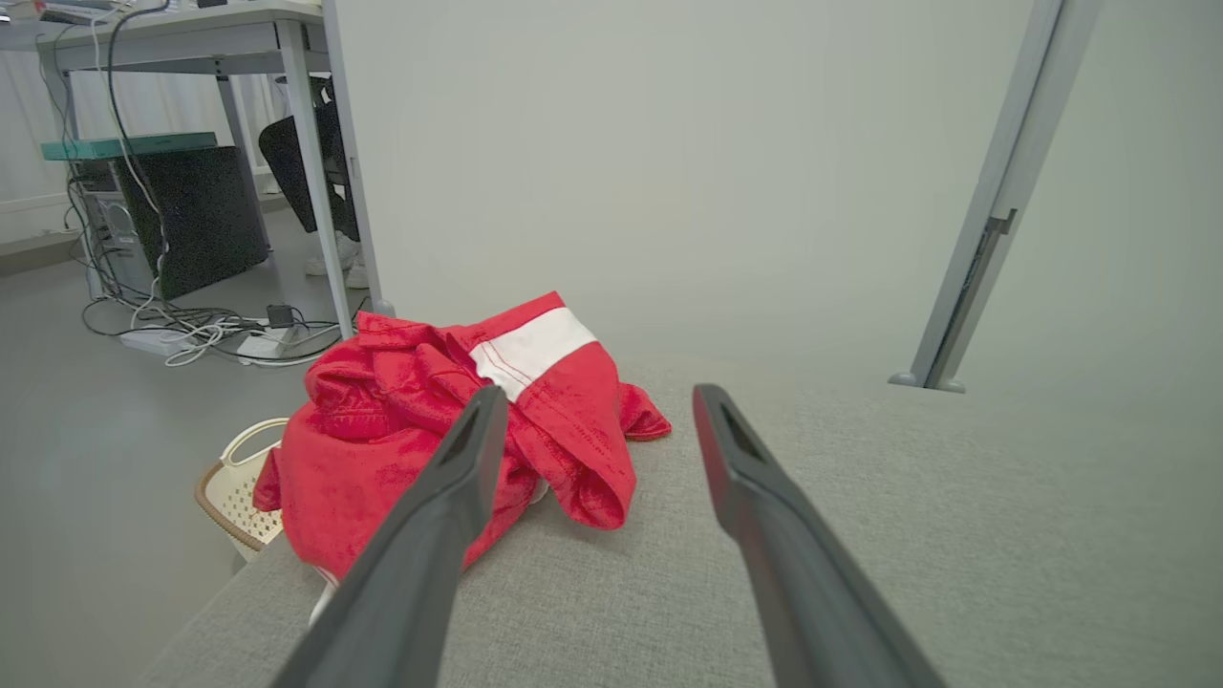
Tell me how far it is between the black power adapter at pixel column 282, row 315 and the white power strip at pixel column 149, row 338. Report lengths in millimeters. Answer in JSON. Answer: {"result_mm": 363}
